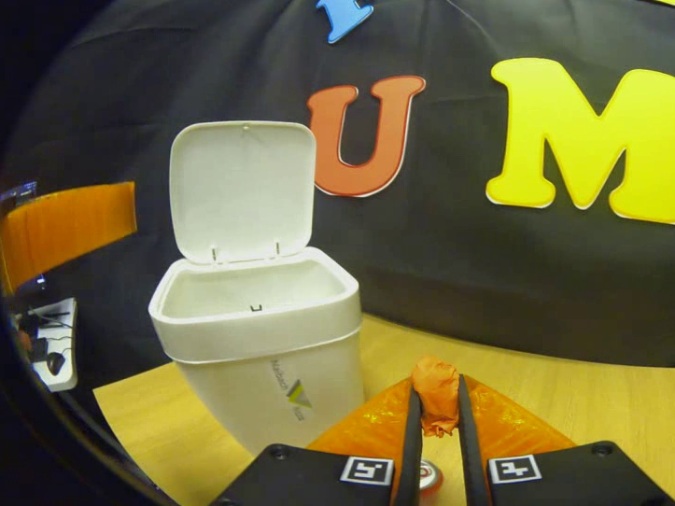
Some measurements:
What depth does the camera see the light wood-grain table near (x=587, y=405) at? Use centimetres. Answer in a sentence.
The light wood-grain table near (x=587, y=405) is at a depth of 29.9 centimetres.

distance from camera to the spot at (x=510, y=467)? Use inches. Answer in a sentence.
The spot at (x=510, y=467) lies at roughly 2.0 inches from the camera.

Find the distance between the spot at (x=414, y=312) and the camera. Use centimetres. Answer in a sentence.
In camera coordinates, the spot at (x=414, y=312) has a depth of 62.2 centimetres.

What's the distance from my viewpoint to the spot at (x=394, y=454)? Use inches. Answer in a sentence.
In this image, the depth of the spot at (x=394, y=454) is roughly 3.0 inches.

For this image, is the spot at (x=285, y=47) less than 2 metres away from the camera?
Yep.

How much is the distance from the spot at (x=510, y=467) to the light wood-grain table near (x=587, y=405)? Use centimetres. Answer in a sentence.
The distance separating the spot at (x=510, y=467) and the light wood-grain table near (x=587, y=405) is roughly 48.4 centimetres.

